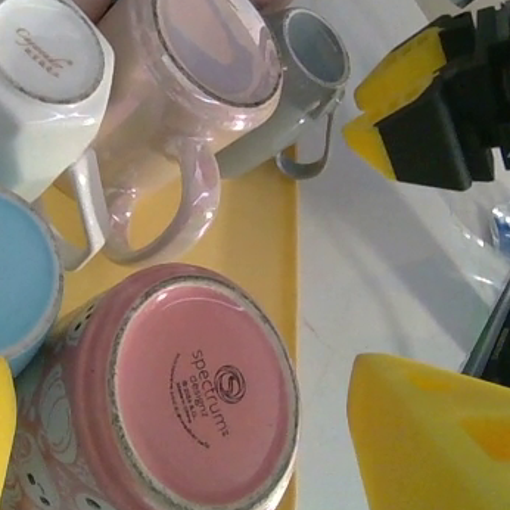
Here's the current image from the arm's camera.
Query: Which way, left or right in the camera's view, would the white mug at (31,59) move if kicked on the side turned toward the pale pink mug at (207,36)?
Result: left
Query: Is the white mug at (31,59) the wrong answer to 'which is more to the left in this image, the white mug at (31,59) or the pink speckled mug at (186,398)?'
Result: no
